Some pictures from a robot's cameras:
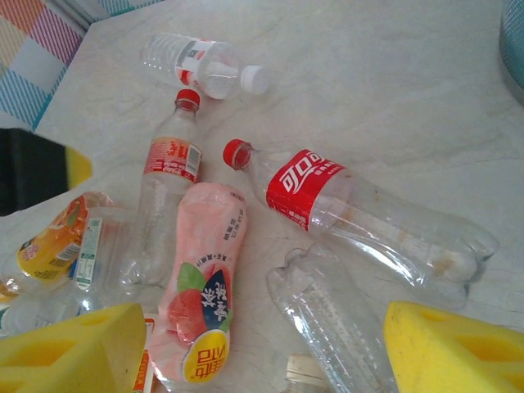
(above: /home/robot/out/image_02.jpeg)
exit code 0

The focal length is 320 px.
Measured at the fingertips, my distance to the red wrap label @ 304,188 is 17.2 cm.
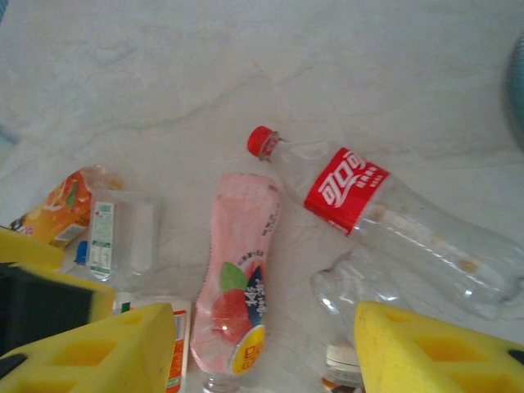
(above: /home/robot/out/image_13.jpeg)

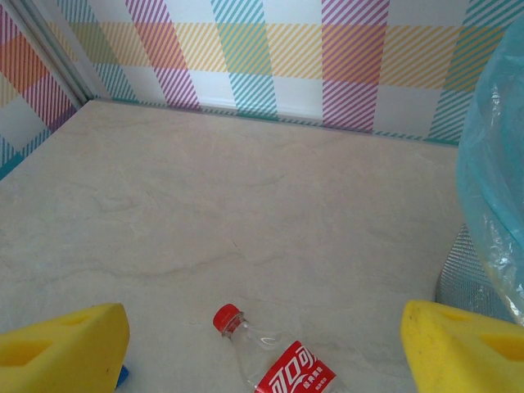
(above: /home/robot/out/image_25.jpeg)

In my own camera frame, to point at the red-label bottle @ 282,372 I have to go down.
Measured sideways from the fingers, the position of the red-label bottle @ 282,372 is 1.9 cm right.
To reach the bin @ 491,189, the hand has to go right.
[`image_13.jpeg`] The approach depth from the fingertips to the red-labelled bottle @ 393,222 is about 15.2 cm.
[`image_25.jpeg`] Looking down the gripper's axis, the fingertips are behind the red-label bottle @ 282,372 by 11.7 cm.
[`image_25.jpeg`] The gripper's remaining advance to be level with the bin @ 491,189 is 7.2 cm.
